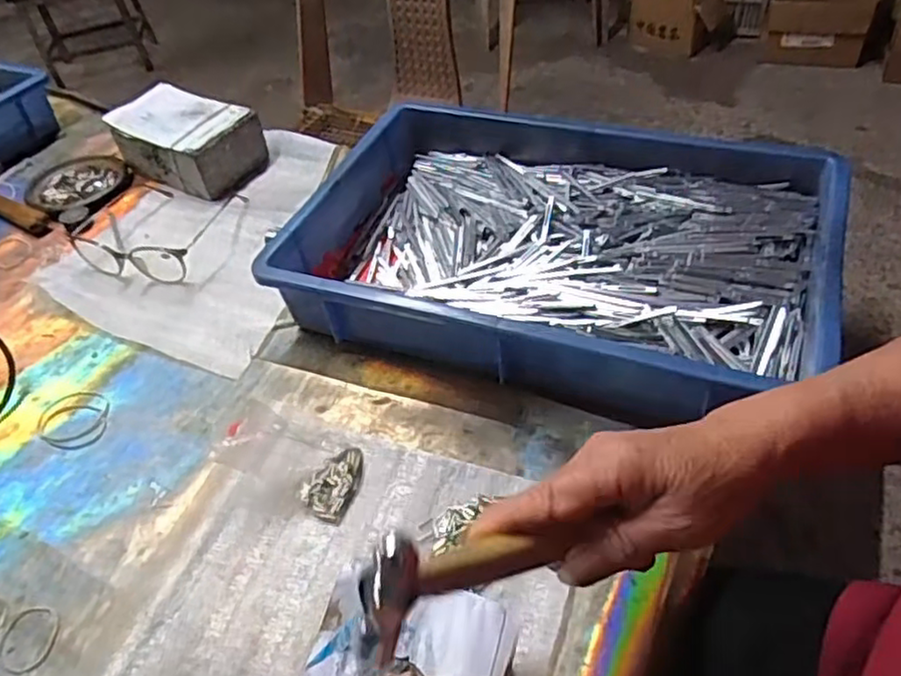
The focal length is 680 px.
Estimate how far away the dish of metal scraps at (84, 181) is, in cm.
80.3
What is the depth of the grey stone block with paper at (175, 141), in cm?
79.8
